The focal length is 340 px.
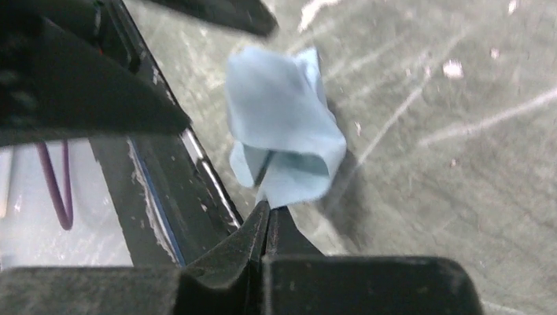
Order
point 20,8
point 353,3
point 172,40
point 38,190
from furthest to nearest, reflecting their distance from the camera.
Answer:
point 38,190 > point 172,40 > point 353,3 > point 20,8

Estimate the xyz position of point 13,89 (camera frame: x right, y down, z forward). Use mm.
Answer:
(-98, -25, 128)

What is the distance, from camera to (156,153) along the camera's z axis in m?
0.28

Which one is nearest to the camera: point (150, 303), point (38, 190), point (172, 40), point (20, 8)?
point (150, 303)

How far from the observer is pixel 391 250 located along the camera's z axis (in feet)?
0.47

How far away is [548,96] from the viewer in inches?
4.54

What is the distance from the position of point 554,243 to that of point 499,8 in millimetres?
88

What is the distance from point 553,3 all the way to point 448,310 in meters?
0.14

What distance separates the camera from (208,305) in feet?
0.15

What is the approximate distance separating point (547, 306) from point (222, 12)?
0.14m

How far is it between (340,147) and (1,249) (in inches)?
26.12

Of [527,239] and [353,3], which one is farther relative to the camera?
[353,3]

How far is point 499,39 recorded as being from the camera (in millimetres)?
127

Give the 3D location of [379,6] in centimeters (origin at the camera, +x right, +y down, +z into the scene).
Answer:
(4.8, -7.2, 16.3)

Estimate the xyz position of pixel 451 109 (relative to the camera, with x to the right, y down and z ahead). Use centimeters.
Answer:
(7.0, -1.9, 13.6)

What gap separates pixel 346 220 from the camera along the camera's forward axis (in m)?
0.16

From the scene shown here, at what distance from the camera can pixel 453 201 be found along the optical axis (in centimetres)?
13.1

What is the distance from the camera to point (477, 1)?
0.13 metres

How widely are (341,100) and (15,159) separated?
609mm

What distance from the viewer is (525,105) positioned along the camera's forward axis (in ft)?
0.39

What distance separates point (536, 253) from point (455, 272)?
0.354 feet

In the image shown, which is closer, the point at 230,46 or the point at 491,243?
the point at 491,243

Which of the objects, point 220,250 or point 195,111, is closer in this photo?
point 220,250
